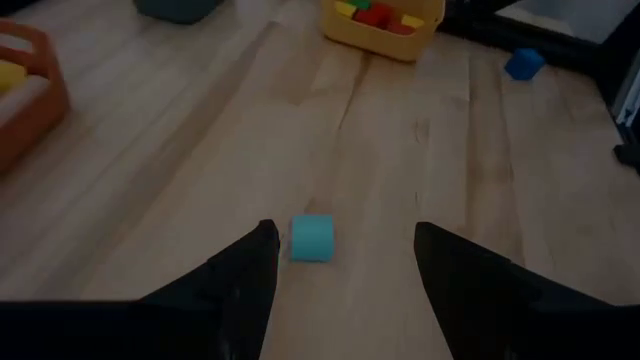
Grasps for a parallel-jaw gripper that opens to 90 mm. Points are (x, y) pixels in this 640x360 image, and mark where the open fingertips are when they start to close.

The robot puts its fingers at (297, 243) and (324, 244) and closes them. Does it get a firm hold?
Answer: No

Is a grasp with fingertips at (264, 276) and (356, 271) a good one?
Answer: No

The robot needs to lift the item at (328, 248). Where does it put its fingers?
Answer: [[275, 240], [344, 240]]

